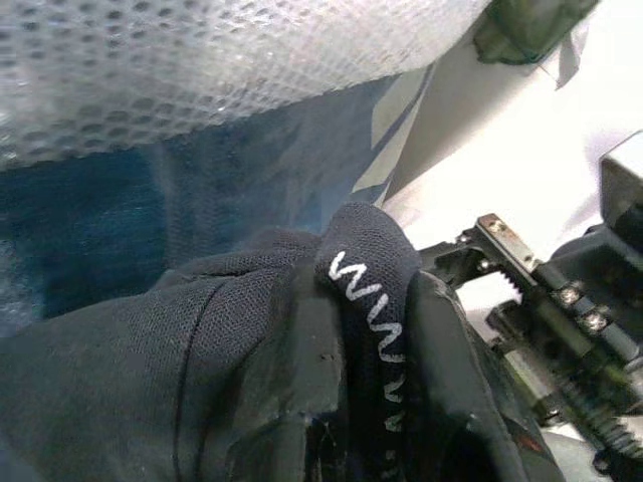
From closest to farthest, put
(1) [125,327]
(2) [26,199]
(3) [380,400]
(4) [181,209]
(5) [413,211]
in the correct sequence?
(3) [380,400] → (1) [125,327] → (2) [26,199] → (4) [181,209] → (5) [413,211]

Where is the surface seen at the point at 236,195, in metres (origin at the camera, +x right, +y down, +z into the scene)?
(-0.049, -0.025, 0.228)

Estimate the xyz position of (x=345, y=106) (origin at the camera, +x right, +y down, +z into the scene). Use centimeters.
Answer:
(1.2, -8.0, 24.7)

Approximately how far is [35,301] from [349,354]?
0.174 m

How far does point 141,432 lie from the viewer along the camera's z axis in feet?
0.339

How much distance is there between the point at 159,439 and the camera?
0.102 m

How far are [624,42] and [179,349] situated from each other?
1.339 feet

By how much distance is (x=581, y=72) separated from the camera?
0.353m

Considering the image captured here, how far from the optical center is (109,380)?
0.352 feet

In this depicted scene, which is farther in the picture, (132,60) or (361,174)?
(361,174)

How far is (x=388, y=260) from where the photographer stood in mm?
74

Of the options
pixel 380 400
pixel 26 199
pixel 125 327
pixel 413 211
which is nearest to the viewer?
pixel 380 400

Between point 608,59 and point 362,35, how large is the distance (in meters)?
0.269

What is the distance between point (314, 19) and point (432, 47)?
124 millimetres

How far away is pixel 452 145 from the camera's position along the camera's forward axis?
438mm

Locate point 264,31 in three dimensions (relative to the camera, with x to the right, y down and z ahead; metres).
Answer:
(-0.022, -0.076, 0.148)

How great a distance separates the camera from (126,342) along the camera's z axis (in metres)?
0.108

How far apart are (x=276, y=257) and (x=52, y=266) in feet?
0.411

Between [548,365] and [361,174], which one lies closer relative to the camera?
[548,365]

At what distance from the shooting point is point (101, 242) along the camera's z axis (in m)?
0.186

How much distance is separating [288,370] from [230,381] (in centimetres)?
4.0

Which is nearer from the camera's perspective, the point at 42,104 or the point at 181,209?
the point at 42,104

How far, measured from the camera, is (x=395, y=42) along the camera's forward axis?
21.7 cm
